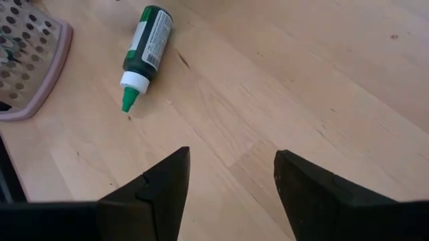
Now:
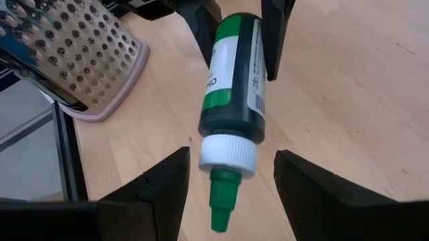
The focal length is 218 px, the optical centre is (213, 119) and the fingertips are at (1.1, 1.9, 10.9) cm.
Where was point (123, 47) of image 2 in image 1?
[35, 29]
